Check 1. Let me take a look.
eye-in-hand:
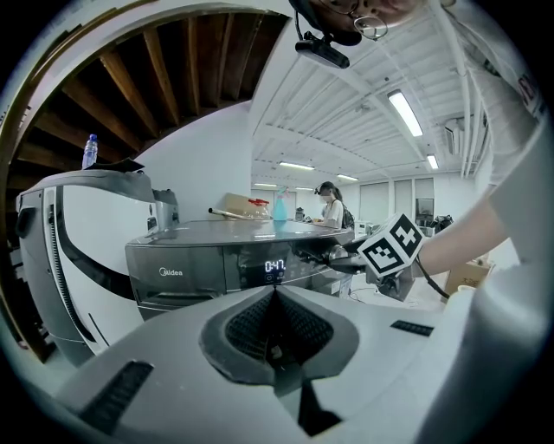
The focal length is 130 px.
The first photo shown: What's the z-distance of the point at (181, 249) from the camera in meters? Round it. 0.20 m.
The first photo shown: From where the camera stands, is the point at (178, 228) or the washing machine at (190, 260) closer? The washing machine at (190, 260).
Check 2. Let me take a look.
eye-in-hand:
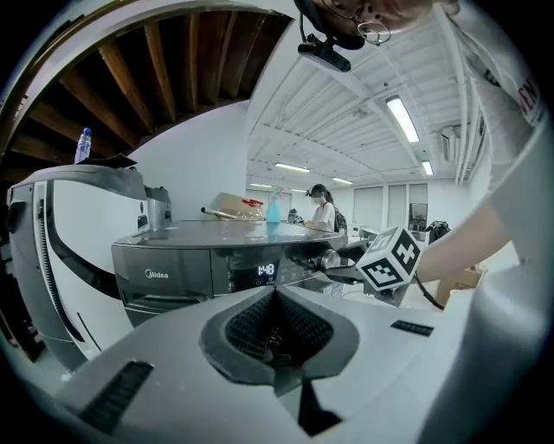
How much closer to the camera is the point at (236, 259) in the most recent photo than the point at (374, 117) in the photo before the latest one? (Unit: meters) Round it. 1.35 m.
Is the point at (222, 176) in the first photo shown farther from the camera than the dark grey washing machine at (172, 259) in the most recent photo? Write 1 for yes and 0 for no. 1
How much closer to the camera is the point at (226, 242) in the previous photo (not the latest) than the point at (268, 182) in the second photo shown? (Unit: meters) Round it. 5.52 m.
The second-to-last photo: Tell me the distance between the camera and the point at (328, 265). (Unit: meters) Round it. 0.32 m.
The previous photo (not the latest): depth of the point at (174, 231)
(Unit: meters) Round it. 0.31 m.
